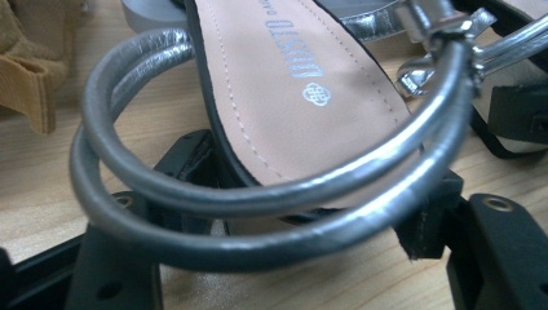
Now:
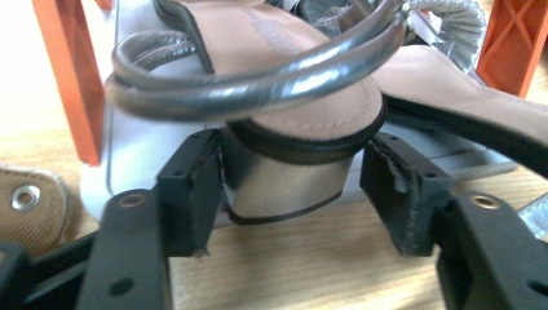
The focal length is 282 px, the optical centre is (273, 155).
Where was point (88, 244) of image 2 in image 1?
on the gripper
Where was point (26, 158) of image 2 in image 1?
out of view
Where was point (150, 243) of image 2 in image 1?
on the gripper
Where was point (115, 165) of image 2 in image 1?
out of view
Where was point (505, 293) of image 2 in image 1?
on the gripper
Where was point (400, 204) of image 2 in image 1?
on the gripper
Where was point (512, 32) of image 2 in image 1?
out of view
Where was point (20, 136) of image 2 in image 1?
out of view
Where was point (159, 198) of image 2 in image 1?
on the gripper
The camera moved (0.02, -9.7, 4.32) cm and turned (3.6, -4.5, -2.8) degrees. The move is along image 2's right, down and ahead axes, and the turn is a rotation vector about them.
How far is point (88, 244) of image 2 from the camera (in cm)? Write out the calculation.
In image 1: it moves with the camera, so can't triangulate
Depth by eye ≈ 6.6 cm
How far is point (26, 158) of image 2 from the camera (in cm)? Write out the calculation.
In image 1: out of view, so can't triangulate
Depth by eye ≈ 12.1 cm
